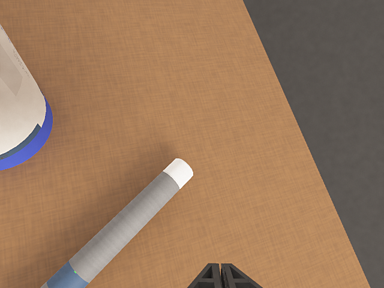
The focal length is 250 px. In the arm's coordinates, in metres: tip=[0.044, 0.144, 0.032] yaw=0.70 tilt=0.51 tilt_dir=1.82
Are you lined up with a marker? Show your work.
Marker: at (121, 228)
Spot straight below the gripper: (188, 263)
Error right in the picture ≈ -0.042 m
Error up in the picture ≈ 0.018 m
Picture right, in the arm's axes = (cos(yaw), sin(yaw)) = (cos(0.70), sin(0.70)) = (0.765, 0.644)
Picture up, in the arm's axes = (-sin(yaw), cos(yaw)) = (-0.644, 0.765)
Move = error right × picture right + error up × picture up = -0.042 × (0.765, 0.644) + 0.018 × (-0.644, 0.765) = (-0.044, -0.013) m
New position = tip + move = (0.044, 0.144) + (-0.044, -0.013) = (0.000, 0.131) m
Distance to move = √((-0.044)² + (-0.013)²) = 0.046 m
Lined up (within 0.02 m)? 0.046 ≥ 0.02, so no
